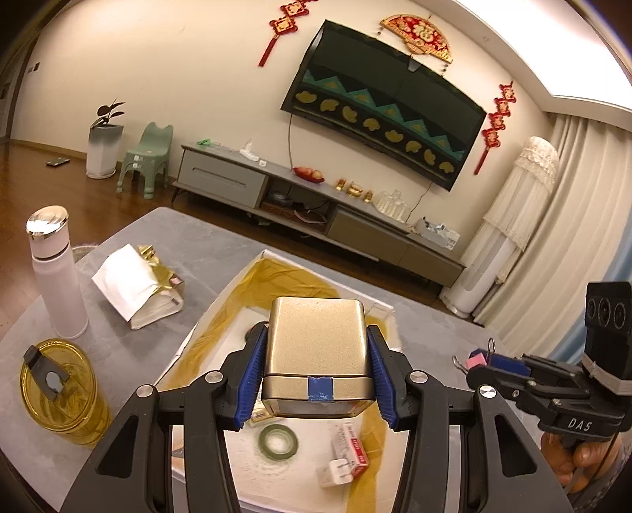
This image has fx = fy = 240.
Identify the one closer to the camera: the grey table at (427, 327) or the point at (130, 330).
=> The point at (130, 330), by the look of it.
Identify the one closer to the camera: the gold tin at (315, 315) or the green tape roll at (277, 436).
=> The gold tin, by the look of it.
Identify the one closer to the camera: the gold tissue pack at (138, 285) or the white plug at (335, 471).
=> The white plug, by the look of it.
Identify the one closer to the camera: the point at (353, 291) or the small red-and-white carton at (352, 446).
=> The small red-and-white carton at (352, 446), by the look of it.
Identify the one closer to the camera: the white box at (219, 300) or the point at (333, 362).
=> The point at (333, 362), by the look of it.
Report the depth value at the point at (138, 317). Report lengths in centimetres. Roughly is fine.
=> That's 27 centimetres.
